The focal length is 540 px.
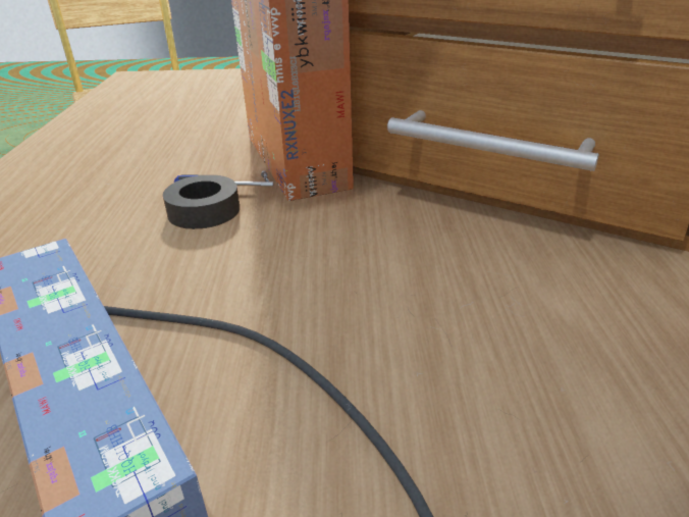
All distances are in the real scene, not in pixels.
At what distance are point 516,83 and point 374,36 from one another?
112 millimetres

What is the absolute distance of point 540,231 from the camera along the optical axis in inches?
15.41

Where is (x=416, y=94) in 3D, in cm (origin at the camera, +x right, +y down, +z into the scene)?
(5.4, -12.3, 40.2)

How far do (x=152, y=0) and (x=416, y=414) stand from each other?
2.293 m

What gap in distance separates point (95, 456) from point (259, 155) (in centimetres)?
36.8

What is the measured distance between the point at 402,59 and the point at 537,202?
5.71 inches

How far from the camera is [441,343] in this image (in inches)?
11.70

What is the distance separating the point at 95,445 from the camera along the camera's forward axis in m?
0.206

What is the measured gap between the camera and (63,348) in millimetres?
251

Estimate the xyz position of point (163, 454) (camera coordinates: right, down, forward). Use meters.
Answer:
(-0.065, 0.070, 0.201)

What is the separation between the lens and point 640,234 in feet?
1.230

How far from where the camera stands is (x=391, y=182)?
1.536 feet

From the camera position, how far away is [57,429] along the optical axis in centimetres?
21.2

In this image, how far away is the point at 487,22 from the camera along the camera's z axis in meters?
0.350

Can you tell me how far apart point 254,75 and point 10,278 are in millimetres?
258

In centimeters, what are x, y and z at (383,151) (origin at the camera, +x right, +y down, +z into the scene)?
(3.3, -8.8, 44.3)

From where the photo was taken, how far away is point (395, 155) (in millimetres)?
438
